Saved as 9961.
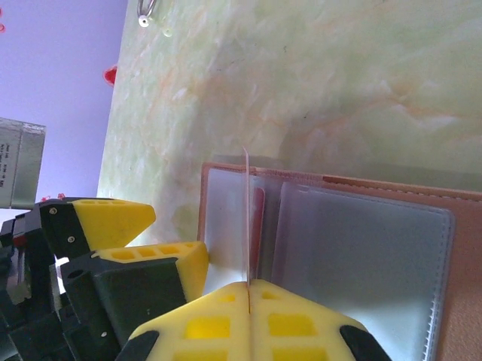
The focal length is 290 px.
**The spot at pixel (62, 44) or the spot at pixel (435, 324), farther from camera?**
The spot at pixel (62, 44) is the farther one.

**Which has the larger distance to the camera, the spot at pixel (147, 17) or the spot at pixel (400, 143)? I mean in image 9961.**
The spot at pixel (147, 17), I'd say.

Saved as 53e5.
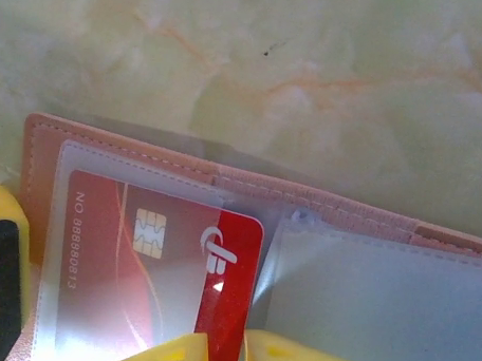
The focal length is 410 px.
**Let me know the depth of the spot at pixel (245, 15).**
The spot at pixel (245, 15) sits about 9.3 cm away.

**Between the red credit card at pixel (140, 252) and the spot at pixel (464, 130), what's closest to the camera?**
I'd say the spot at pixel (464, 130).

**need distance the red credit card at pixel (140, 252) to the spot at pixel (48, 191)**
3.4 cm or so.

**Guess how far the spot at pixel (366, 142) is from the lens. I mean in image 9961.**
11.1 cm.

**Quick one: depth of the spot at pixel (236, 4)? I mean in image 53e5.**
Roughly 9.4 cm.

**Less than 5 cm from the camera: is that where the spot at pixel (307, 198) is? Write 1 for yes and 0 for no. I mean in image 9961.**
0

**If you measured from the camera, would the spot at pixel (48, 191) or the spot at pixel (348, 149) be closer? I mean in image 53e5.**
The spot at pixel (348, 149) is nearer the lens.

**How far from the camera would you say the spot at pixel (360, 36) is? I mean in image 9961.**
11.7 cm, roughly.

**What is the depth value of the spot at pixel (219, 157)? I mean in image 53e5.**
Somewhere near 10.0 cm.

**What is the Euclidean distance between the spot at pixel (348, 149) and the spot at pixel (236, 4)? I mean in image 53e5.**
Close to 4.1 cm.

